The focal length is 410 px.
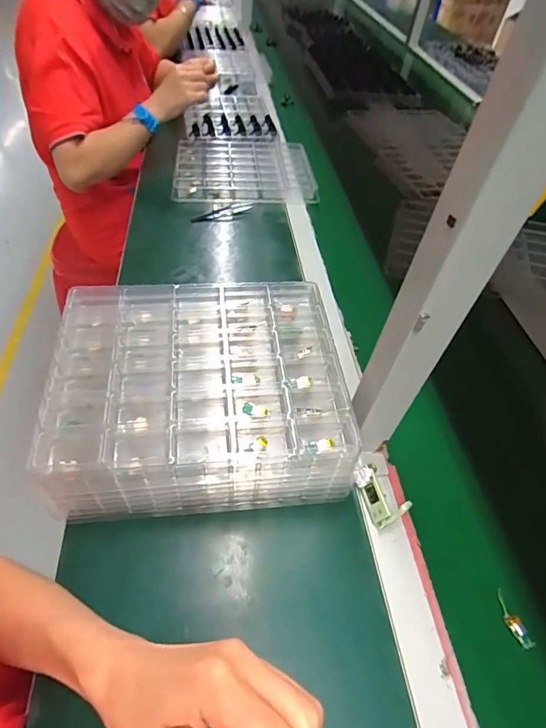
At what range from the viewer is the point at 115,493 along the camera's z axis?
36.0 centimetres

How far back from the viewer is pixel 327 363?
1.475 ft

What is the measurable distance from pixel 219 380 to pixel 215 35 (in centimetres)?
160.5

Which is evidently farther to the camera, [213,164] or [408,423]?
[213,164]

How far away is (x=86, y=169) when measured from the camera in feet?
2.525

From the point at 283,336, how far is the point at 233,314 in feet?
0.217

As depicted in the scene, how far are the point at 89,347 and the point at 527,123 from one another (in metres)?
0.417

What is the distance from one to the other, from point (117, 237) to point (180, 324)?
2.306ft

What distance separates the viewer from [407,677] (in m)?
0.342

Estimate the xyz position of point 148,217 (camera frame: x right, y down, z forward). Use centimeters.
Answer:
(-25.2, -29.5, 83.8)

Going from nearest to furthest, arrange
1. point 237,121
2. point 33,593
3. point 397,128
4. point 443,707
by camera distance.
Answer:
point 33,593 → point 443,707 → point 237,121 → point 397,128

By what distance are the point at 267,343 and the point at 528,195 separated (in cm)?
28.1

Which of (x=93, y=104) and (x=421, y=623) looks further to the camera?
(x=93, y=104)

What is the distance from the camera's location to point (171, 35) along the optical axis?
1.226 m

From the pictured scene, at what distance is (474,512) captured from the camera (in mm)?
624

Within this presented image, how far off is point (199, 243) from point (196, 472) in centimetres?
49.4

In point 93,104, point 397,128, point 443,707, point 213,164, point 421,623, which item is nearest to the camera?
point 443,707

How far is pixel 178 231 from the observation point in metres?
0.781

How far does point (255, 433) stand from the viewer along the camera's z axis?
15.62 inches

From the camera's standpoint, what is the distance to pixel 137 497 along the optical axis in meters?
0.372

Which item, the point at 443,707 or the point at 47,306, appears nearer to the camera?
the point at 443,707

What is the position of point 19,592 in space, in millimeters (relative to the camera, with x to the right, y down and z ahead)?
(-189, 171, 293)

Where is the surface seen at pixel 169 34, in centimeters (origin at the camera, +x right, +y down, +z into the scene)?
(-30.0, -94.5, 121.7)
